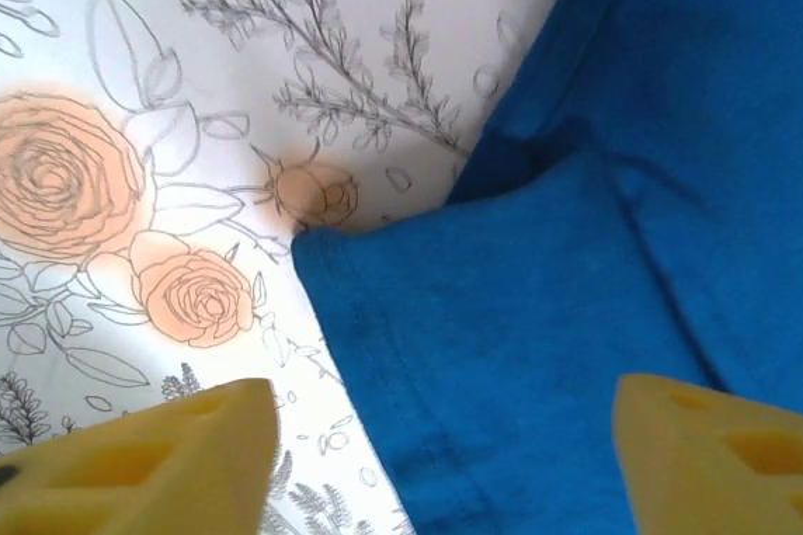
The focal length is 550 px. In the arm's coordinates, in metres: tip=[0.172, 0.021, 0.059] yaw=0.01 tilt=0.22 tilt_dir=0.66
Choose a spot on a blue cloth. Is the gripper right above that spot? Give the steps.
Blue cloth: pixel (663, 207)
Going straight down, the gripper lands at: (415, 295)
Gap right in the picture ≈ 0.066 m
Gap up in the picture ≈ 0.015 m
Picture right, in the arm's axes = (cos(yaw), sin(yaw)) = (cos(0.01), sin(0.01)) = (1.000, 0.010)
Picture up, in the arm's axes = (-sin(yaw), cos(yaw)) = (-0.010, 1.000)
Move = gap right · picture right + gap up · picture up = 0.066 · (1.000, 0.010) + 0.015 · (-0.010, 1.000) = (0.066, 0.016) m
Goal = tip + move = (0.172, 0.021) + (0.066, 0.016) = (0.238, 0.037) m
Length of the move = √(0.066² + 0.016²) = 0.068 m
Lined up (within 0.02 m)? 0.068 ≥ 0.02, so no
